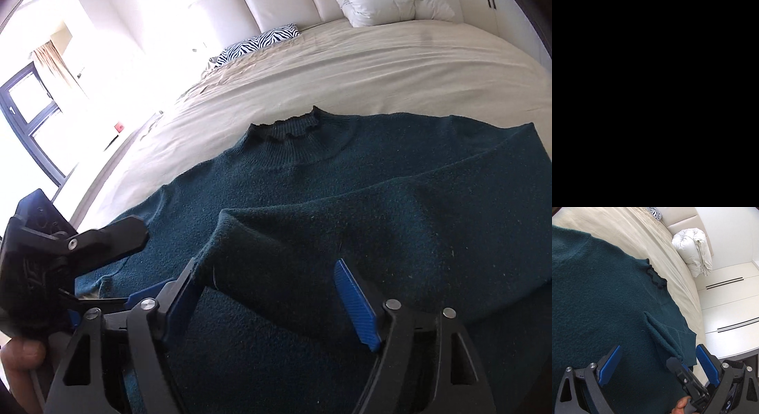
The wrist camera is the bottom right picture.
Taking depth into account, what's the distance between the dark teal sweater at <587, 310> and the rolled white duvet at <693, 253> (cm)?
About 117.1 centimeters
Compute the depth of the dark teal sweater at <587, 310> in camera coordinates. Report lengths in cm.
About 9.2 centimeters
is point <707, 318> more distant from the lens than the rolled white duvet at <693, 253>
Yes
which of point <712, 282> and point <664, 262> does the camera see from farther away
Point <712, 282>
